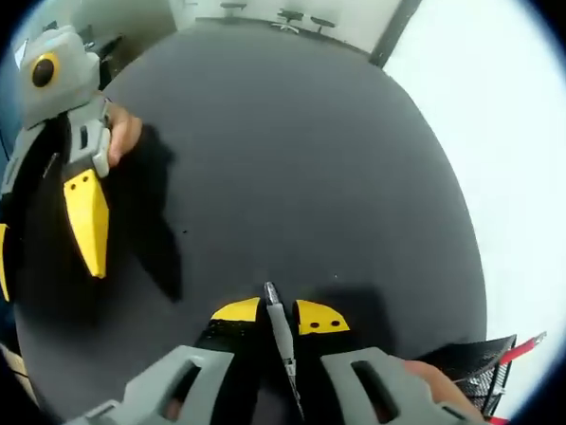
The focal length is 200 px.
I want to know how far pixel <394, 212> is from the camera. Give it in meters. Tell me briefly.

The depth of pixel <394, 212> is 0.20 meters.

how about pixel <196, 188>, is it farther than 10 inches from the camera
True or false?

False

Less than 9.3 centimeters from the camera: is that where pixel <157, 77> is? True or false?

False

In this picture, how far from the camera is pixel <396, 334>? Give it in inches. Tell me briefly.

From the viewpoint of this photo, pixel <396, 334> is 5 inches away.

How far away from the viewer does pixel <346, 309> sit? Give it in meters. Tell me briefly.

Seen from the camera, pixel <346, 309> lies at a depth of 0.14 meters.

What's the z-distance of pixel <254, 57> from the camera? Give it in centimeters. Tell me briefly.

Looking through the camera, pixel <254, 57> is about 29 centimeters away.

